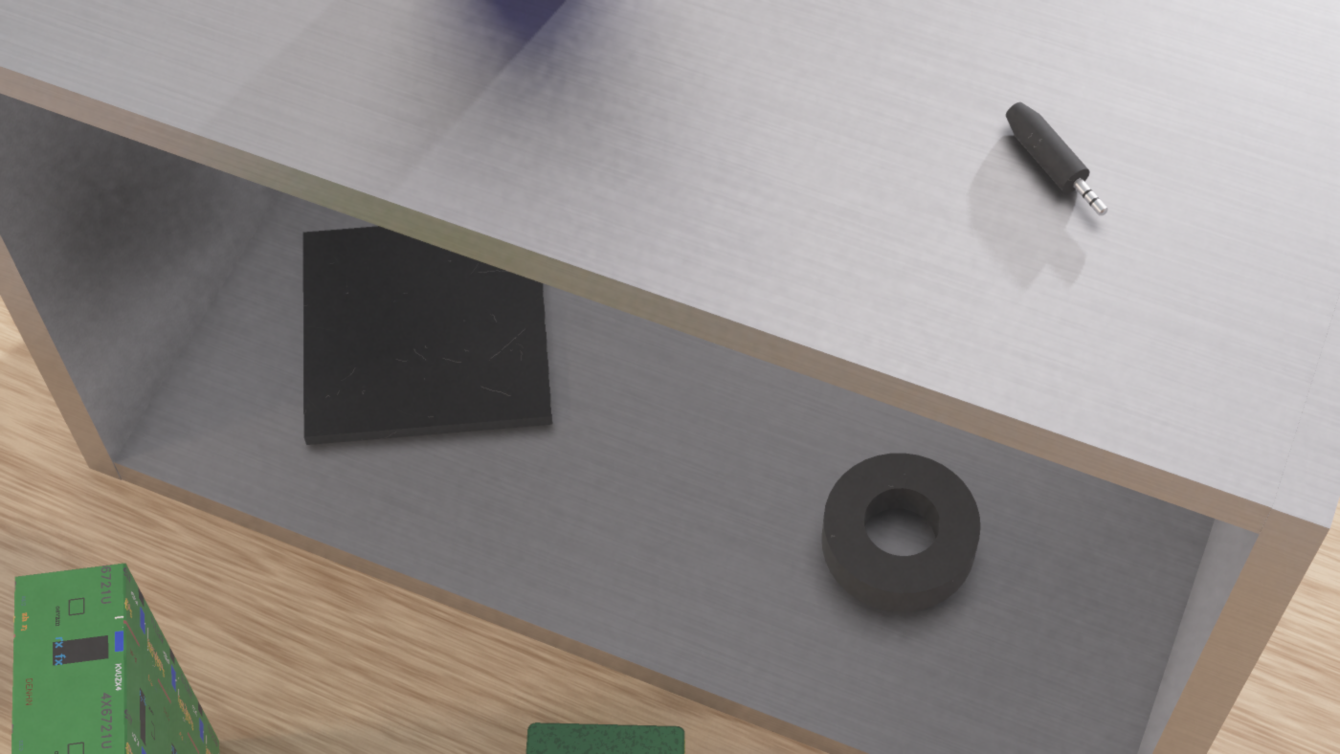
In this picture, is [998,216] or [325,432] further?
[325,432]

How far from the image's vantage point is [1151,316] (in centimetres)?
65.3

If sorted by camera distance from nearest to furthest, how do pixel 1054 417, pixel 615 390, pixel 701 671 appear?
pixel 1054 417
pixel 701 671
pixel 615 390

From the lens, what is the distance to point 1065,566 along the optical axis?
0.938 metres

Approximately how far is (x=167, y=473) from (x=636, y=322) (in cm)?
22.0

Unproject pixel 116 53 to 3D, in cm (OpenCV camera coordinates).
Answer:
(-17.9, -10.5, 70.9)

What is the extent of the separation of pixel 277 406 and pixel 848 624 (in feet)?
0.896

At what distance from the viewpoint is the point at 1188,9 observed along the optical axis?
2.336 feet

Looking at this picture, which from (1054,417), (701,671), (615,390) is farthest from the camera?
(615,390)

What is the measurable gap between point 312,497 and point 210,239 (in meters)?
0.128

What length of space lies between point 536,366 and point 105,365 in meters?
0.187

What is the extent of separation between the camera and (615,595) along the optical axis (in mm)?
934

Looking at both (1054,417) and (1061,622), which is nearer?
(1054,417)

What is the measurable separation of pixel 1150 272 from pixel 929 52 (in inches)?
4.11

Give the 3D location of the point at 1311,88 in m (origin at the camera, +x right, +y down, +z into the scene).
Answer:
(0.203, -0.091, 0.695)

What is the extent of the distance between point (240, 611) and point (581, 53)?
0.356 m

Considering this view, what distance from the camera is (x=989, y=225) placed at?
670 mm

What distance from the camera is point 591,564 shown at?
0.941 meters

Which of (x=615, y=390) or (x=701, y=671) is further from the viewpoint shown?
(x=615, y=390)

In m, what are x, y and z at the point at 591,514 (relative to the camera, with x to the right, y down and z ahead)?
(-0.034, 0.060, 0.954)

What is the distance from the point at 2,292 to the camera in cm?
86.0

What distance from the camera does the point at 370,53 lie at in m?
0.708

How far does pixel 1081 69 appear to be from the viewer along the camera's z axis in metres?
0.700
